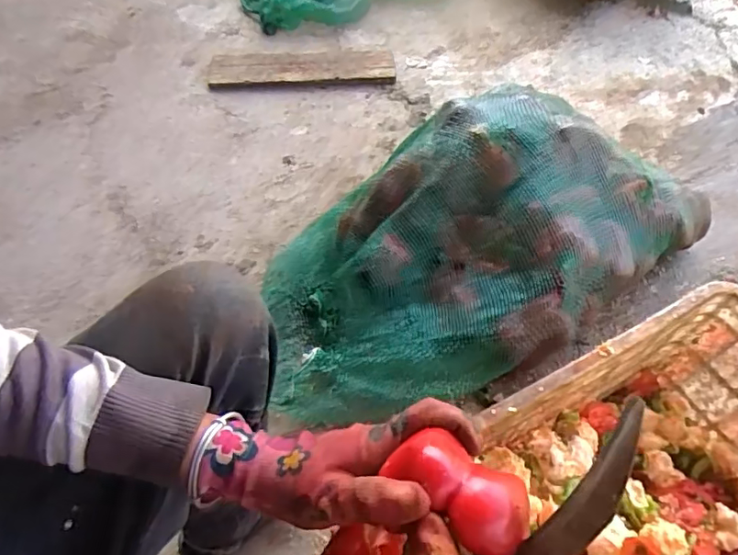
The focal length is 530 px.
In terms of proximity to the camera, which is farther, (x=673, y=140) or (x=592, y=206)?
(x=673, y=140)

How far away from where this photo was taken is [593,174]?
0.910m

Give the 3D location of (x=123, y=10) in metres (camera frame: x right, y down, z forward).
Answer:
(-0.720, -0.782, 1.548)

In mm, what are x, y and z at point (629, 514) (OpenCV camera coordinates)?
(285, 259, 578)

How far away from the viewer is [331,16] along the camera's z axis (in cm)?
159.1

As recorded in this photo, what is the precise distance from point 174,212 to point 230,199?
0.391ft

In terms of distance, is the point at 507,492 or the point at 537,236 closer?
the point at 507,492

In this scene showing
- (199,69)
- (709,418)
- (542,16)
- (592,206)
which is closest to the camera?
(709,418)

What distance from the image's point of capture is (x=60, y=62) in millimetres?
1402

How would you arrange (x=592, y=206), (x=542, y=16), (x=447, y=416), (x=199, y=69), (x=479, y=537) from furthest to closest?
(x=542, y=16) > (x=199, y=69) > (x=592, y=206) > (x=447, y=416) > (x=479, y=537)

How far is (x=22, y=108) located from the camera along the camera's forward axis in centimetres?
131.1

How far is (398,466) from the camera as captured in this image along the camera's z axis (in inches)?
11.80

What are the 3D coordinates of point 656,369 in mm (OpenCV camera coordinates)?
(442, 142, 810)

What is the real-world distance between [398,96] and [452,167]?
584 mm

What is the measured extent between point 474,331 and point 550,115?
436mm

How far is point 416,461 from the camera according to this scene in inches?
11.66

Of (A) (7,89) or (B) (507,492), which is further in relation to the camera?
(A) (7,89)

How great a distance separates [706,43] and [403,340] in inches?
58.91

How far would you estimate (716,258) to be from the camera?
109.1 cm

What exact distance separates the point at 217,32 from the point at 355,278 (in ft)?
3.483

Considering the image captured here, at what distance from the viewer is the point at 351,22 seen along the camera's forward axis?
1.591m

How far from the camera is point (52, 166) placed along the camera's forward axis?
121.5 cm

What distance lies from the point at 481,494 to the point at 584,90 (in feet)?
4.794
